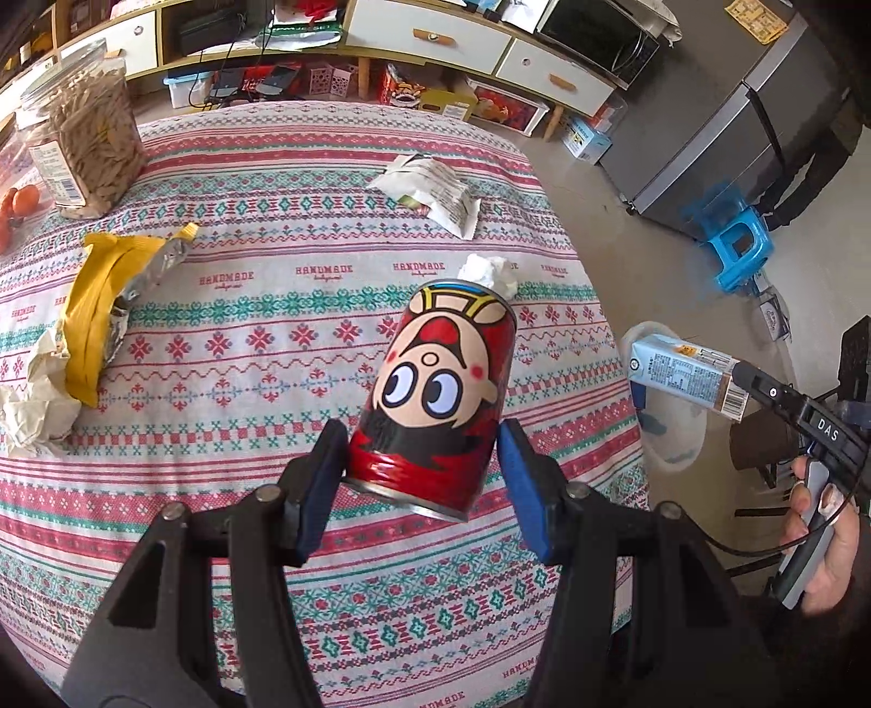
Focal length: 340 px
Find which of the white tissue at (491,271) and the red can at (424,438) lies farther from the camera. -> The white tissue is further away.
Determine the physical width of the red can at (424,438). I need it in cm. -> Somewhere near 4.5 centimeters.
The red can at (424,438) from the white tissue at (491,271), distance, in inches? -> 5.7 inches
